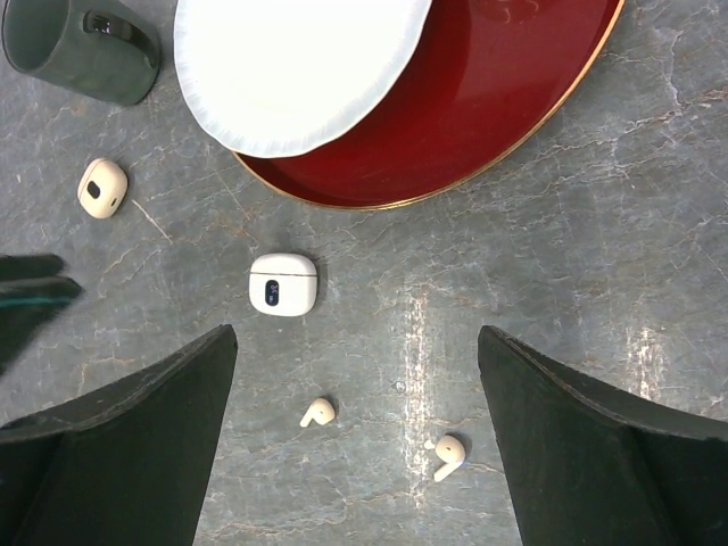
Operator: Identify the one closer to the camera: the spot at (638, 422) or the spot at (373, 328). Tell me briefly.
Robot: The spot at (638, 422) is nearer.
Operator: Is the spot at (651, 320) more distant from the camera than 5.5 inches?
Robot: Yes
Operator: the depth at the spot at (160, 220)? Tell me briefly.
Robot: Somewhere near 16 inches.
Operator: At what distance from the camera does the spot at (97, 408) appear? Tell me briefly.
Robot: It's 3 inches away.
Operator: Could you estimate how far the spot at (615, 327) is from the camera? Tell me briefly.
Robot: Roughly 10 inches.
Operator: Distance between the spot at (373, 328) and the spot at (651, 320) please
Tell me briefly.
Robot: 6 inches
Operator: Where along the depth axis is the spot at (464, 433), counting from the camera? Tell me briefly.
Robot: Close to 11 inches.
